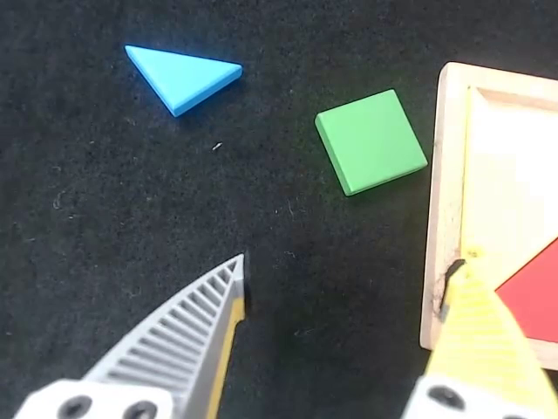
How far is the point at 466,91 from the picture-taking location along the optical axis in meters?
0.173

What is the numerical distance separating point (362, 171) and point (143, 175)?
8.7cm

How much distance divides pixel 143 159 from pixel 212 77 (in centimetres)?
4.3

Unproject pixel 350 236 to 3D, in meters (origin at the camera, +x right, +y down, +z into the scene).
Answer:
(0.032, 0.013, 0.159)

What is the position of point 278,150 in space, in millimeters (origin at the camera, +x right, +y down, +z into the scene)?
(4, -22, 164)

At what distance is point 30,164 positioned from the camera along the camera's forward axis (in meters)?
0.155

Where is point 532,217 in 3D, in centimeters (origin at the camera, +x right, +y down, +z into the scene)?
(10.9, 0.6, 16.5)

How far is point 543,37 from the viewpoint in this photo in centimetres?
18.6

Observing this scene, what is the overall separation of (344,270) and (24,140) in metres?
0.136

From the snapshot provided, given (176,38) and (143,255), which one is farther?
(176,38)

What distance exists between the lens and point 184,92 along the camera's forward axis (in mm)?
160

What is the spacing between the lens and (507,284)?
15.7 cm

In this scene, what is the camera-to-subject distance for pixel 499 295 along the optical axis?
15.6cm

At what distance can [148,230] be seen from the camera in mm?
153

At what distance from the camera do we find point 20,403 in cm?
13.8

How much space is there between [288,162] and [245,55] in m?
0.052

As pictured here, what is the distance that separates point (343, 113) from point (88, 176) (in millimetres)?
105

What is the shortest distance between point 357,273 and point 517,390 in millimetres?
80

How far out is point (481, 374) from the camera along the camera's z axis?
0.084 m
